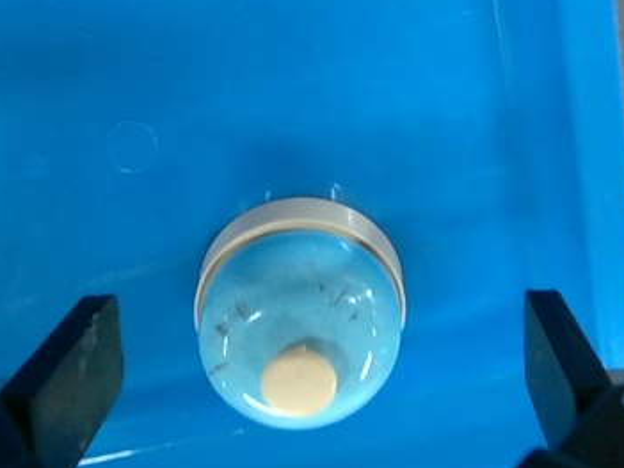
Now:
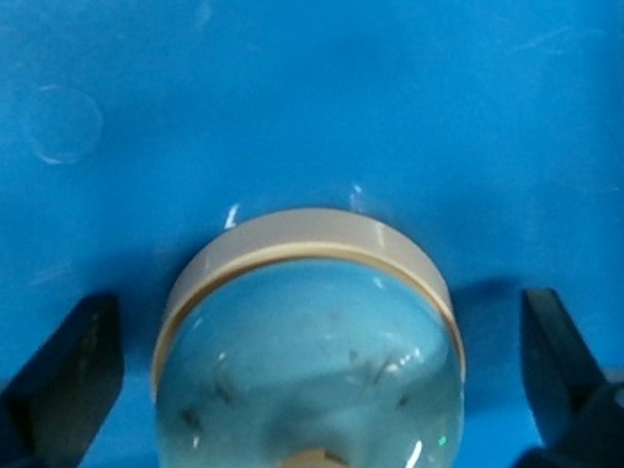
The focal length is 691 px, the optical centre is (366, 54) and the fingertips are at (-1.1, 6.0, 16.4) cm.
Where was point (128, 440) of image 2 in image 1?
[181, 361]
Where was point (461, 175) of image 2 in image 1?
[402, 171]
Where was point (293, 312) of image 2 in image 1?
[283, 262]
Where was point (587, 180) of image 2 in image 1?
[487, 171]
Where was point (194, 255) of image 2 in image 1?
[220, 231]
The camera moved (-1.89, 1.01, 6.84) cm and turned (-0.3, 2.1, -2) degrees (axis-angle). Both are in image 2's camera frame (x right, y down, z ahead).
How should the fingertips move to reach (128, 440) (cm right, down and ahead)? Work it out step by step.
Match in image 1: (181, 361)
Lens distortion: small
With the camera's turn undone = (181, 361) rotated by (0.3, -2.1, 2) degrees = (143, 353)
Shift in y = 353 - 440 = -87 px
Pixels from centre = 353 - 54 = 299 px
Depth = (focal length * move down - pixels from centre * move ahead) / shift = (691 * 1.01 - 299 * 6.84) / (-87) = (697.91 - 2045.16) / (-87) = -1347.25 / (-87) = 15.5 cm
Right of the camera ~ -5.4 cm
Down from the camera ~ 8.8 cm
Offset = (right, down, depth) - fingertips = (-5.4, 8.8, 15.5) - (-1.1, 6.0, 16.4) = (-4.3, 2.8, -0.9) cm
Between the fingers? no
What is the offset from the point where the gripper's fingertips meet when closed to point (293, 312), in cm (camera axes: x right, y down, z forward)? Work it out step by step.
Match in image 1: (283, 262)
Lens distortion: small
With the camera's turn undone = (283, 262) rotated by (0.3, -2.1, 2) degrees = (250, 256)
Shift in y = 256 - 312 = -56 px
Pixels from centre = 256 - 54 = 202 px
Depth = (focal length * move down - pixels from centre * move ahead) / shift = (691 * 1.01 - 202 * 6.84) / (-56) = (697.91 - 1381.68) / (-56) = -683.77 / (-56) = 12.2 cm
Right of the camera = (x - centre x) * depth / focal length = (293 - 366) * 12.2 / 691 = -1.3 cm
Down from the camera = (y - centre y) * depth / focal length = (312 - 54) * 12.2 / 691 = 4.6 cm
Offset = (right, down, depth) - fingertips = (-1.3, 4.6, 12.2) - (-1.1, 6.0, 16.4) = (-0.2, -1.4, -4.2) cm
Between the fingers? no
